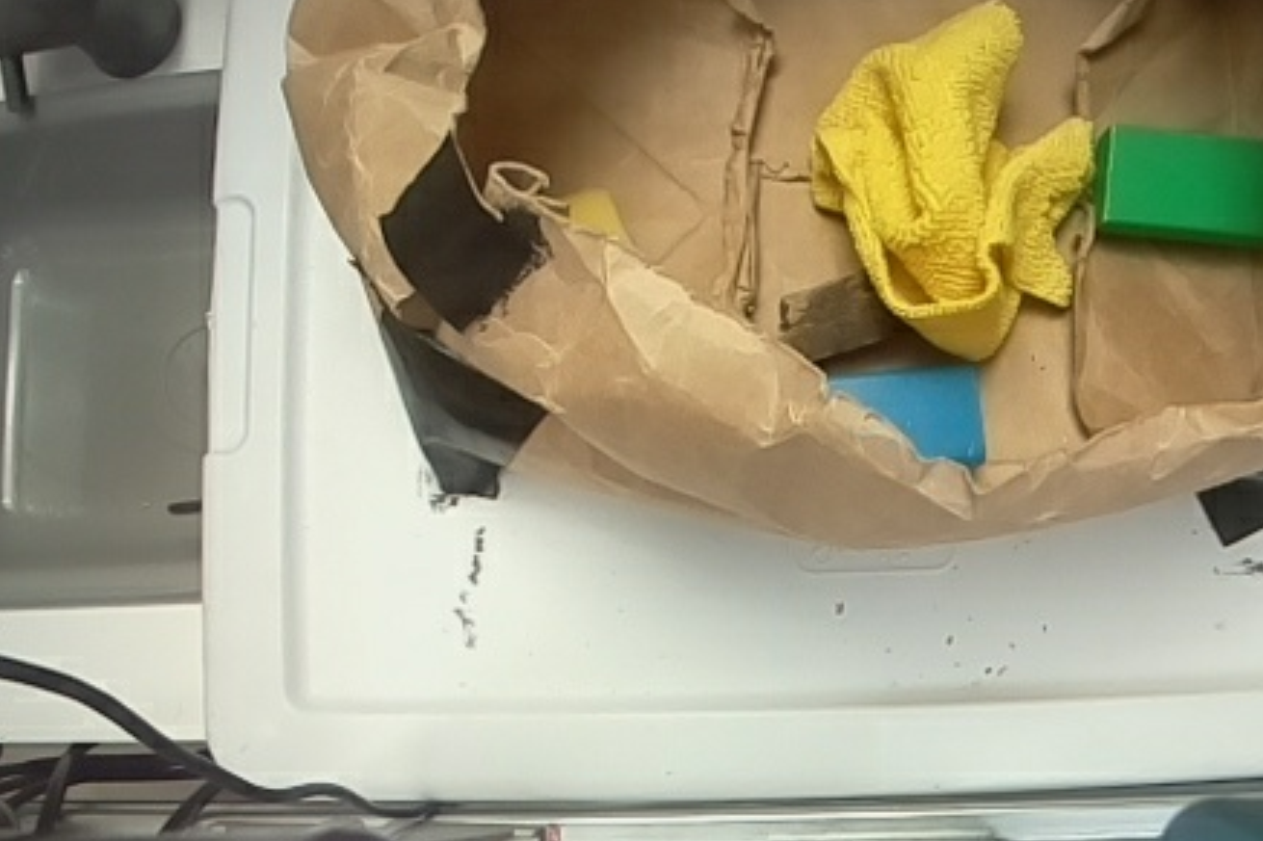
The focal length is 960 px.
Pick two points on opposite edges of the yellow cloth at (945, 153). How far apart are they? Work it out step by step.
Physical size ≈ 8.9 cm
Endpoints: (875, 49), (1047, 303)
Apparent size = sqrt((1047 - 875)^2 + (303 - 49)^2) = 307 px
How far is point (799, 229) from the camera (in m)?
0.294
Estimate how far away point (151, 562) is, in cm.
36.2
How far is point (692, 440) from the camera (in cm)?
18.0
